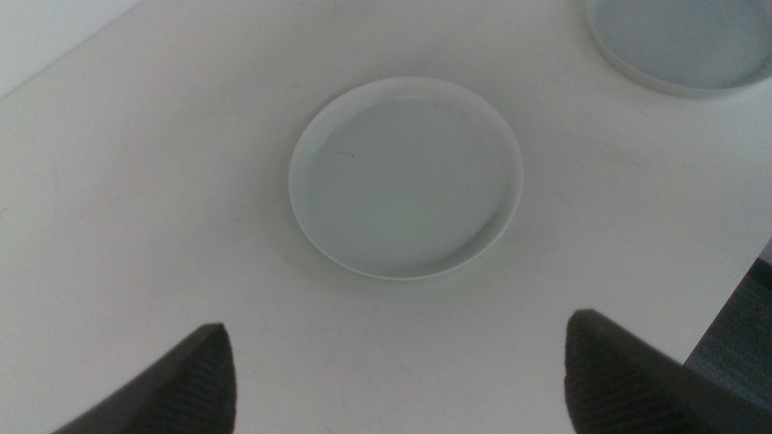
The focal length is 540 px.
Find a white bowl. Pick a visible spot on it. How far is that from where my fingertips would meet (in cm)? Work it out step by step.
Where the fingertips would meet: at (409, 350), depth: about 11.9 cm
White bowl: at (405, 168), depth: about 46.1 cm
Ahead = object depth - fingertip depth = 46.1 - 11.9 = 34.2 cm
Right of the fingertips: about 0.8 cm
Down from the fingertips: about -7.2 cm
Straight-line distance = sqrt(ahead^2 + right^2 + down^2) = sqrt(34.2^2 + 0.8^2 + (-7.2)^2) = 35.0 cm
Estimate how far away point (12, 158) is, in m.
0.505
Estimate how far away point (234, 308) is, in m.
0.418
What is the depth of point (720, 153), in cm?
44.6
